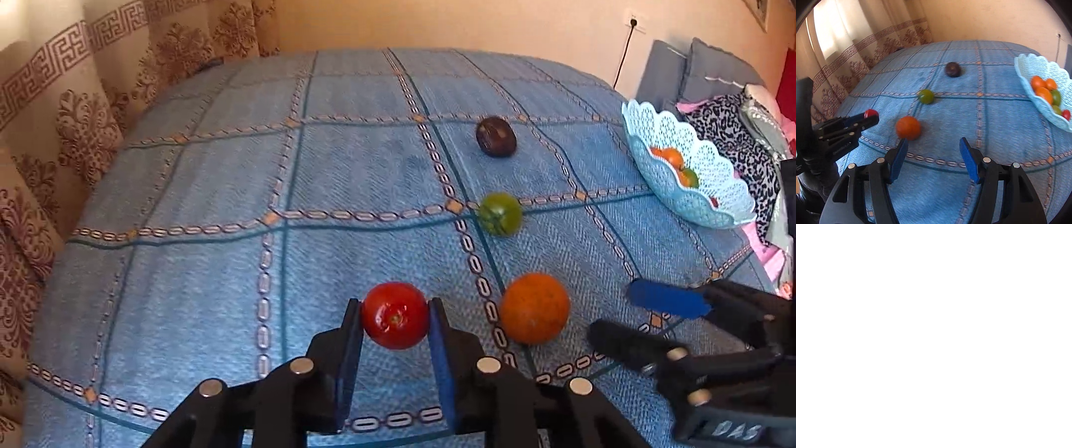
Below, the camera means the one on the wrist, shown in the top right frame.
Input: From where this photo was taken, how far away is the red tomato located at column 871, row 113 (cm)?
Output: It's 16.7 cm away.
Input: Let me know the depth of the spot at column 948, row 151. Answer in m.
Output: Its depth is about 0.141 m.
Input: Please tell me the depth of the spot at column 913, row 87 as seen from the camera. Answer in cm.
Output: Its depth is about 25.4 cm.
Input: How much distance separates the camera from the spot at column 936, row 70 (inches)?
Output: Close to 10.9 in.
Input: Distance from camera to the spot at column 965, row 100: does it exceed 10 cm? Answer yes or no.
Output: Yes.
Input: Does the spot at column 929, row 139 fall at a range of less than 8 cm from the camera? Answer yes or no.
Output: No.
